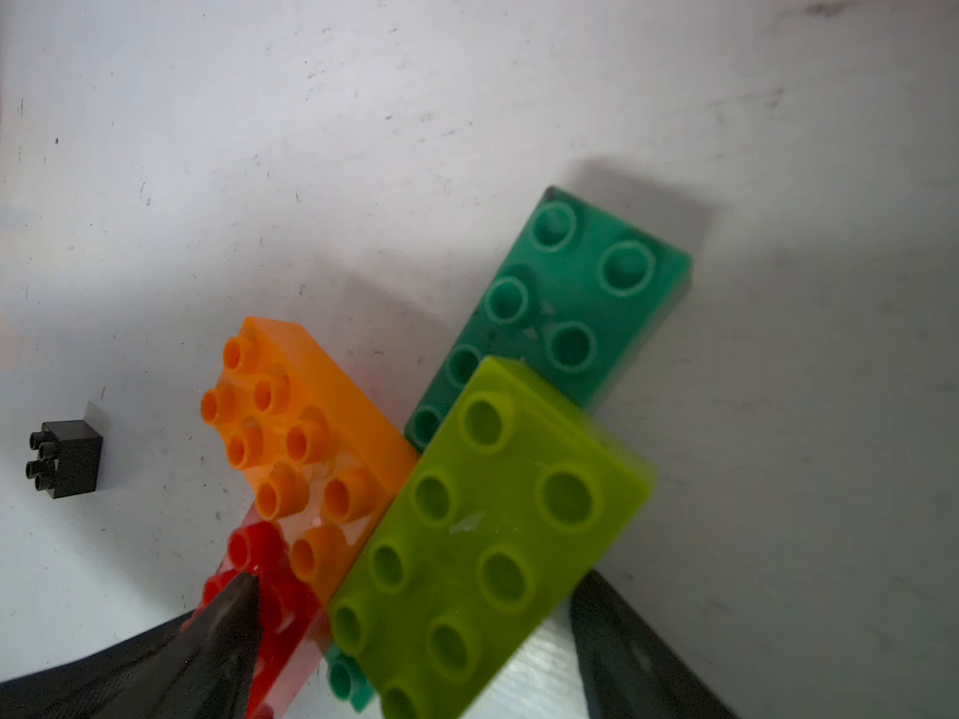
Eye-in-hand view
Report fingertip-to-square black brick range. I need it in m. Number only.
0.233
